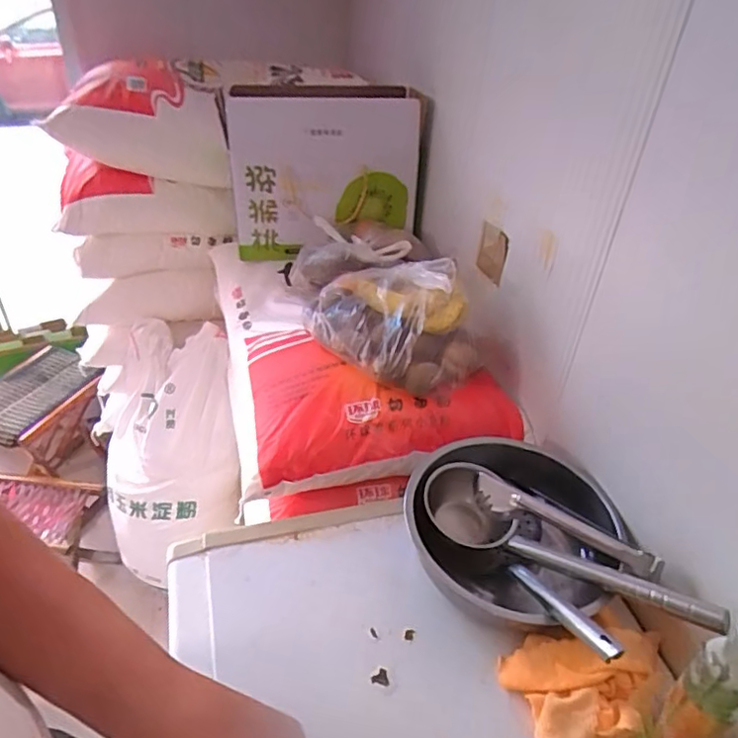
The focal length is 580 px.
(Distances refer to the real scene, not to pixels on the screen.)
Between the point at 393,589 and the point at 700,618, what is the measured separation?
32.1cm

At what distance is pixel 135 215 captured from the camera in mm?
1286

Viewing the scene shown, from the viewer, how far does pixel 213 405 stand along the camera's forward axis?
1394 millimetres

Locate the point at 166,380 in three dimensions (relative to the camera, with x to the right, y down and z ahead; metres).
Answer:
(-0.496, 0.028, 1.412)

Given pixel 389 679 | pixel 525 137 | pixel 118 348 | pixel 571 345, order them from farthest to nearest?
pixel 118 348 → pixel 525 137 → pixel 571 345 → pixel 389 679

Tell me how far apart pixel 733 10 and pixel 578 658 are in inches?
27.59

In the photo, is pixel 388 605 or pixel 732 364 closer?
pixel 388 605

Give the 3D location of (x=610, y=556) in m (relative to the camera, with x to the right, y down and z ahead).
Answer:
(0.273, 0.212, 0.651)

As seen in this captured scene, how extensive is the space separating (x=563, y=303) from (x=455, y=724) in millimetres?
569

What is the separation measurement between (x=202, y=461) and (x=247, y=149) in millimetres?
731

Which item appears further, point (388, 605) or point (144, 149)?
point (144, 149)

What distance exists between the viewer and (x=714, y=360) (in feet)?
2.744

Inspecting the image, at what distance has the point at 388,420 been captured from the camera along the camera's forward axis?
840mm

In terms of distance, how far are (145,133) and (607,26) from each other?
91.7cm

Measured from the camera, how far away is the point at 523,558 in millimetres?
695

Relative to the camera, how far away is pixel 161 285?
139.1cm

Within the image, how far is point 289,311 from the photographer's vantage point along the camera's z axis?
3.547ft

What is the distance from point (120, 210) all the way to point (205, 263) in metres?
0.217

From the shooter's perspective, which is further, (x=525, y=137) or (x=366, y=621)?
(x=525, y=137)

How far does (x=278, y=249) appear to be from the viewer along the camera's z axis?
1.208 meters

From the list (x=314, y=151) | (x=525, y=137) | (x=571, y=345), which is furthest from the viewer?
(x=314, y=151)

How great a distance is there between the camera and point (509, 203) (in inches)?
48.25

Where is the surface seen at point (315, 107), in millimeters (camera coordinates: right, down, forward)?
(-96, -465, 1025)
